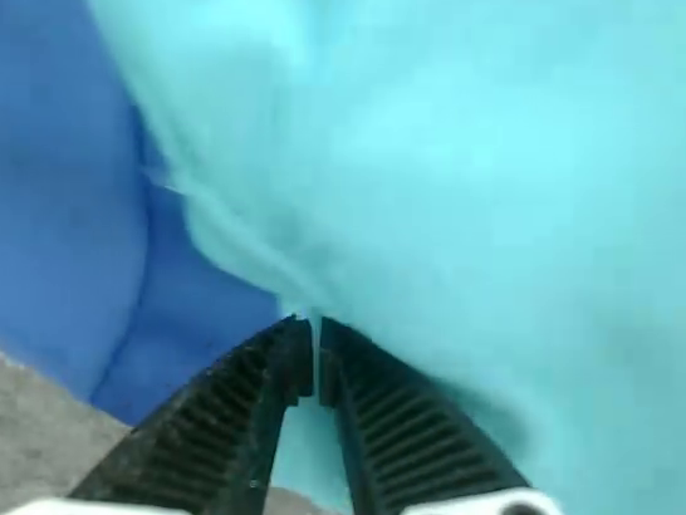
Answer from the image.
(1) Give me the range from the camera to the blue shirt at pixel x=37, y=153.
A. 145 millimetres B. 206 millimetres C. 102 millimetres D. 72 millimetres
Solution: A.
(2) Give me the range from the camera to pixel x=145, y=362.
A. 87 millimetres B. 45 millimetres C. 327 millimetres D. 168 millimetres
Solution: D.
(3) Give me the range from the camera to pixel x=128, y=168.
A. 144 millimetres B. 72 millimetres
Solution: A.
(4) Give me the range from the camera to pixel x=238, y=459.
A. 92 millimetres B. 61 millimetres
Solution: A.
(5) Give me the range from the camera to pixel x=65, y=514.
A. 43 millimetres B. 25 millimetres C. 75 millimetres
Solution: C.
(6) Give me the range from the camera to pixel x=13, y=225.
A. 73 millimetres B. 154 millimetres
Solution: B.
